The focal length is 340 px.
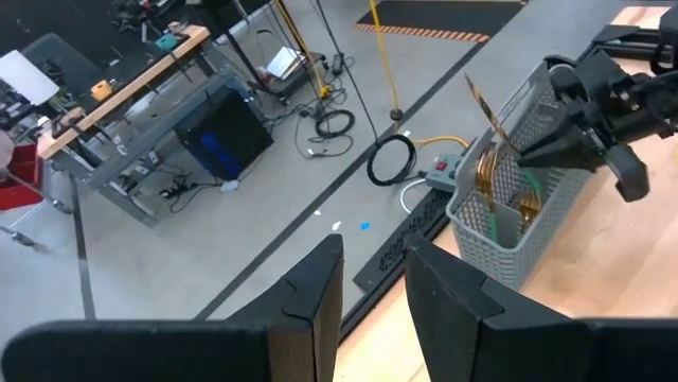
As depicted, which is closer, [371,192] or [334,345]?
[334,345]

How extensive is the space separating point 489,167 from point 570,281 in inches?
8.23

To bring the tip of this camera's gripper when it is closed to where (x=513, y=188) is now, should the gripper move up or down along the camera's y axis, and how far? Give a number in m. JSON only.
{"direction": "up", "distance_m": 0.029}

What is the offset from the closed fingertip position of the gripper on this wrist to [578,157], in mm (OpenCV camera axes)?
(258, -61, 274)

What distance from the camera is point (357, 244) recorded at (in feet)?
5.632

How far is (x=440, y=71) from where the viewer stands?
2356 millimetres

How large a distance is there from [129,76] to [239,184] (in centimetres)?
94.4

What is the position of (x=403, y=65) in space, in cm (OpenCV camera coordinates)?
(46.4, -97.8, 259.5)

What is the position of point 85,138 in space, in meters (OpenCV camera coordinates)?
(-1.574, -0.343, 2.081)

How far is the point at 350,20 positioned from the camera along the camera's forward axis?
3.460m

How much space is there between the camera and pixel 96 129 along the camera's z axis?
2094 mm

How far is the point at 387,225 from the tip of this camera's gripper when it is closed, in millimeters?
1628

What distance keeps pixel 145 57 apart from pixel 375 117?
155.2 centimetres

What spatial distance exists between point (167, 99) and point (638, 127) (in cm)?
271.3

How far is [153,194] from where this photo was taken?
275.1cm

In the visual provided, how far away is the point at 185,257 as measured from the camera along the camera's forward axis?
2.144 metres

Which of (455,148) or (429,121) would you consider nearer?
(455,148)

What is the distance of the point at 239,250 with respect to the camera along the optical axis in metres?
2.002

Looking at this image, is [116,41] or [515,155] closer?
[515,155]

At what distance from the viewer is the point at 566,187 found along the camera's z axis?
17.75 inches

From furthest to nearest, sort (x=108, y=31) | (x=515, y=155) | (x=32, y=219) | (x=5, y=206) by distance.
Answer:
(x=32, y=219), (x=5, y=206), (x=108, y=31), (x=515, y=155)

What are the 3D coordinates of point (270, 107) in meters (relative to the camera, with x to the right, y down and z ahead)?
(-0.588, -0.715, 2.829)

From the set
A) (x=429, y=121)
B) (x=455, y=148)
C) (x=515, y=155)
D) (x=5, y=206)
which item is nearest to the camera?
(x=515, y=155)

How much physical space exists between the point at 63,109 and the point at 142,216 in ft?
2.708

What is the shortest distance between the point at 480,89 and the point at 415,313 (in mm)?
2263

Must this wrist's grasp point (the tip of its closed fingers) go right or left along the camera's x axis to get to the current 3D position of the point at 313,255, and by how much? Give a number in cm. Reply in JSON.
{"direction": "left", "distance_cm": 1.8}

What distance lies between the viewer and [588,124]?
14.71 inches
